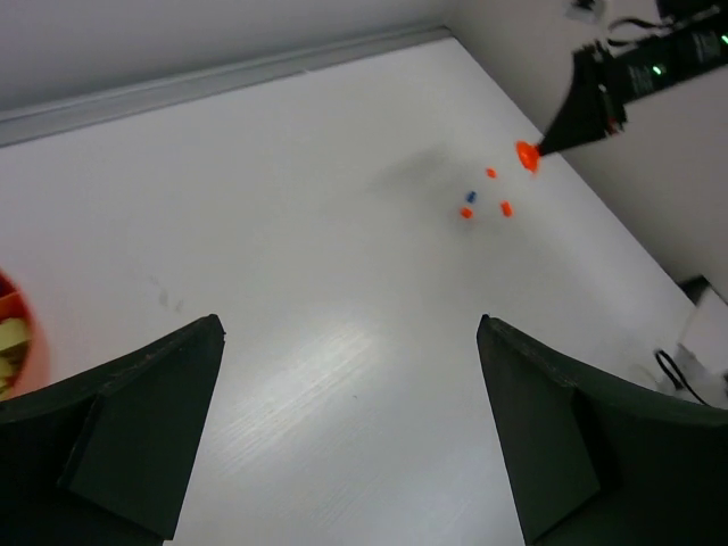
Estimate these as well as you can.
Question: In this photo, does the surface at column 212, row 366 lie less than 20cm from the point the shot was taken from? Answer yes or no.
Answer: Yes.

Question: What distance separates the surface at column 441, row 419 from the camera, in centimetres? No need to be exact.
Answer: 50cm.

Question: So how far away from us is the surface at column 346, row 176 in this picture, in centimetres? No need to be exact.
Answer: 61cm.

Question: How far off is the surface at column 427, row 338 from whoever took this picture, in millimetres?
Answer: 538mm.

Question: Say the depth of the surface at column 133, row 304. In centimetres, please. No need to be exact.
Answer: 42cm.

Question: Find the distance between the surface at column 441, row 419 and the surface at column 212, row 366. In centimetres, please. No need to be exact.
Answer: 40cm.

